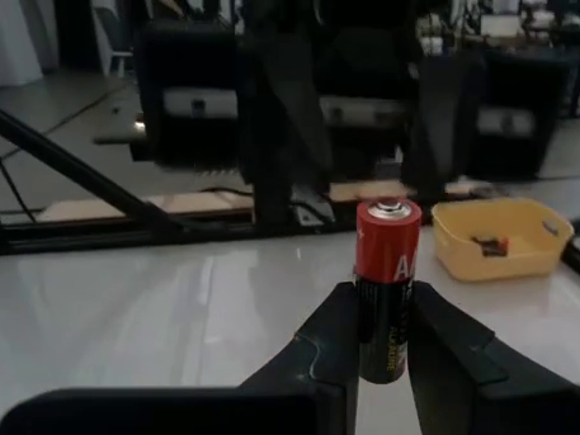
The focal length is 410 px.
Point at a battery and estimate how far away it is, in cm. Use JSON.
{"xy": [388, 217], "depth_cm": 9.3}
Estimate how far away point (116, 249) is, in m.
0.554
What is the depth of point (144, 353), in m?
0.391
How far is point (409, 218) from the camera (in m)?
0.093
